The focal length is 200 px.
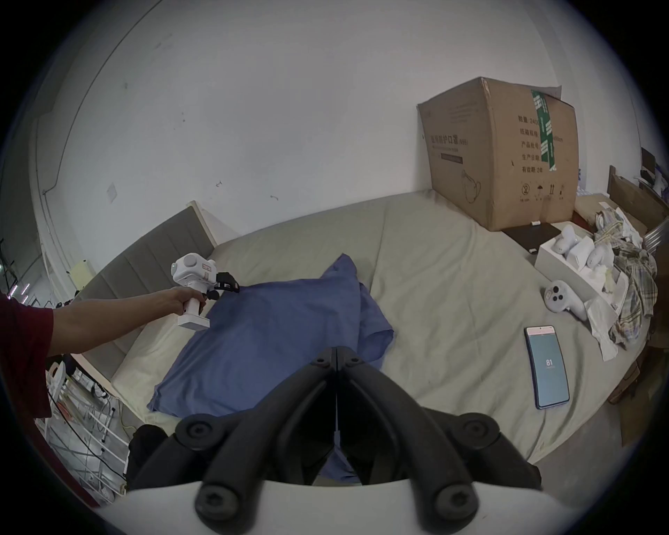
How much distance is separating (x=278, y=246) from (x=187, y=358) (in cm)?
58.7

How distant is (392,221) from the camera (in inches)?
29.51

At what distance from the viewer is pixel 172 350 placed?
45.4 centimetres

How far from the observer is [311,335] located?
0.39 metres

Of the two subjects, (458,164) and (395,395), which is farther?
(458,164)

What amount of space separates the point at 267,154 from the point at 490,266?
1.15 metres

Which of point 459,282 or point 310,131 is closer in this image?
point 459,282

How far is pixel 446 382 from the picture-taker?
239 millimetres

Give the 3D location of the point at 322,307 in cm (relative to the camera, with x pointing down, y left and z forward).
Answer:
(8.9, 2.6, 44.0)

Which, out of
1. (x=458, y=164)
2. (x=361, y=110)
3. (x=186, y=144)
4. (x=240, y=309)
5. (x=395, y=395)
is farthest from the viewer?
(x=186, y=144)

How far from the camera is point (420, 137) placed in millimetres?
859

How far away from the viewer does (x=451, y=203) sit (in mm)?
767

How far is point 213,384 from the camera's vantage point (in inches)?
13.06

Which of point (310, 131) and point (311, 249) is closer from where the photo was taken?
point (311, 249)

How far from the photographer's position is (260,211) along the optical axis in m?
1.17

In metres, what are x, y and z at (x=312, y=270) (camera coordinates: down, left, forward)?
(0.008, 0.066, 0.603)

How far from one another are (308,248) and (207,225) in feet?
3.22

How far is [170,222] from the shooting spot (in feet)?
2.96

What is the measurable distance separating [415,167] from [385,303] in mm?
908

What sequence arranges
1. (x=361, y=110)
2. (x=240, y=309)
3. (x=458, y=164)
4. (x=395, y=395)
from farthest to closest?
(x=361, y=110) > (x=458, y=164) > (x=240, y=309) > (x=395, y=395)

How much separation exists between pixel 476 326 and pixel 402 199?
797 mm

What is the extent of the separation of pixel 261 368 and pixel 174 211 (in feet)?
4.93

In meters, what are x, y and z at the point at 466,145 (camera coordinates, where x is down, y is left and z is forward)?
(-0.432, -0.465, 0.508)
